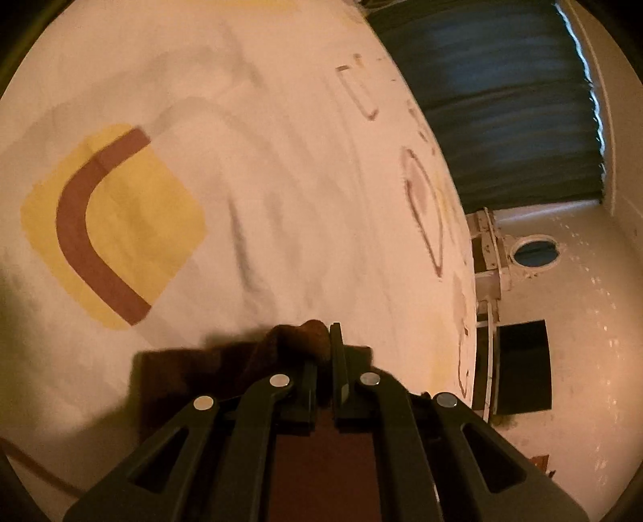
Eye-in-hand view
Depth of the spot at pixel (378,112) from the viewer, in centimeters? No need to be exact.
36 cm

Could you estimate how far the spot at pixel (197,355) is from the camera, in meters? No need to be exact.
0.09 m

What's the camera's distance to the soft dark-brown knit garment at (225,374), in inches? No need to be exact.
4 in

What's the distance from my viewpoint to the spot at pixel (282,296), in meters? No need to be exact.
0.14 m

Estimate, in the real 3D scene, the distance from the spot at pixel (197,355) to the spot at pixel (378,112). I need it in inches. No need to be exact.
17 in

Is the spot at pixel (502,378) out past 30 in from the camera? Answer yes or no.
Yes

